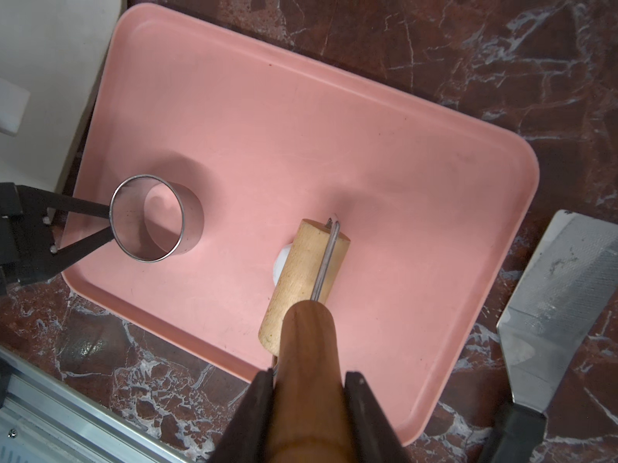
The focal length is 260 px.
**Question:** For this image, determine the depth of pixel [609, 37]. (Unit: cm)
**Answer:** 19.8

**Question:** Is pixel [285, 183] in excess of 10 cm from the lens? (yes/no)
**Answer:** yes

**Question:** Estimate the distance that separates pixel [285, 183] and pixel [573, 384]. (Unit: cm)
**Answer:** 29.3

